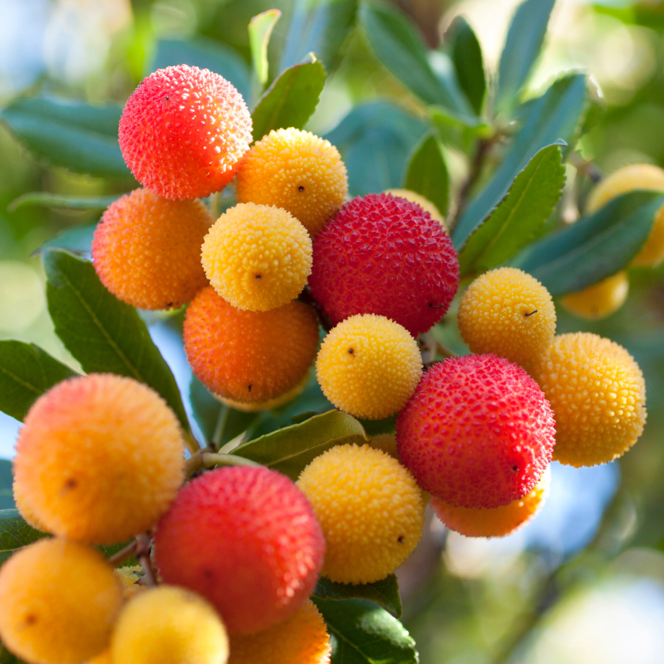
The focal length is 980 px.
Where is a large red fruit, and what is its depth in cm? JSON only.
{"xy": [242, 546], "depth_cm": 12.4}
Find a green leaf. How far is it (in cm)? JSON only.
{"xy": [104, 327], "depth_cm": 17.1}
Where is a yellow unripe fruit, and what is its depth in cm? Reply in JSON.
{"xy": [363, 511], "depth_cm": 13.5}
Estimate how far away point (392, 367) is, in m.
0.143
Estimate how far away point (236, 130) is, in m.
0.151
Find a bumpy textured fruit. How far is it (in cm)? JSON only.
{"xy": [99, 458], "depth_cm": 12.1}
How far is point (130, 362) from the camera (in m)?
0.176
